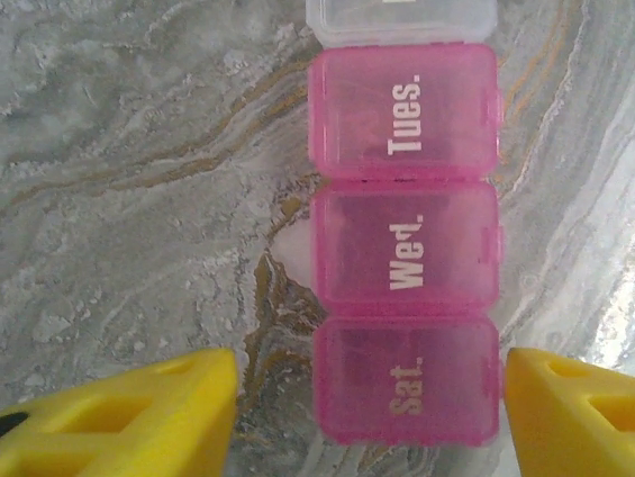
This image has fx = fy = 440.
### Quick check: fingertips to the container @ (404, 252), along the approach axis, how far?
11 millimetres

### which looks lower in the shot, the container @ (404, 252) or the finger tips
the finger tips

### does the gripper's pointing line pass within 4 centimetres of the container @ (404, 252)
yes

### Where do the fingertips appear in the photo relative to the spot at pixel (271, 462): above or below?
above

